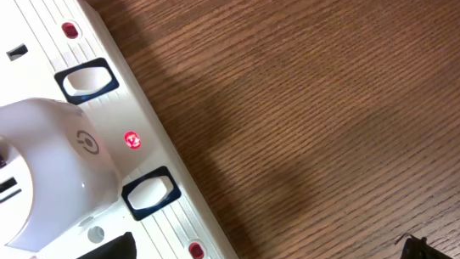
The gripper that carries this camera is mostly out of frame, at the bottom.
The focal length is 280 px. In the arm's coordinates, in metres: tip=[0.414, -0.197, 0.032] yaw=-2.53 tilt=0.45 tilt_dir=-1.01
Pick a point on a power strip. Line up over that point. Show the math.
Power strip: pixel (55, 36)
Going straight down, the gripper lands at: (267, 222)
Error right in the picture: about -0.090 m
Error up in the picture: about 0.083 m
Picture right, in the arm's axes = (cos(yaw), sin(yaw)) = (cos(-2.53), sin(-2.53)) = (-0.819, -0.574)
Picture up, in the arm's axes = (-sin(yaw), cos(yaw)) = (0.574, -0.819)
Move = error right * picture right + error up * picture up = -0.090 * (-0.819, -0.574) + 0.083 * (0.574, -0.819) = (0.121, -0.016) m
Target = tip + move = (0.414, -0.197) + (0.121, -0.016) = (0.535, -0.213) m
Distance to move = sqrt(0.121^2 + (-0.016)^2) = 0.122 m
Lined up already (within 0.02 m)? 0.122 >= 0.02, so no
